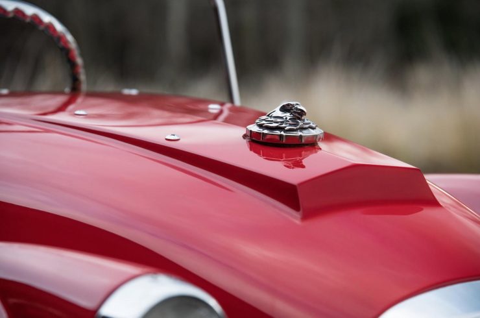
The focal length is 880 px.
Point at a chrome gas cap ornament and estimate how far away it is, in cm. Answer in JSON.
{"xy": [285, 126], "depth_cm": 106.7}
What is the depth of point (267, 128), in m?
1.072
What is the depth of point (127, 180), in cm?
97.8
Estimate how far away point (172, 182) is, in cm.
97.6
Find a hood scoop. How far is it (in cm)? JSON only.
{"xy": [267, 162], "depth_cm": 100.0}
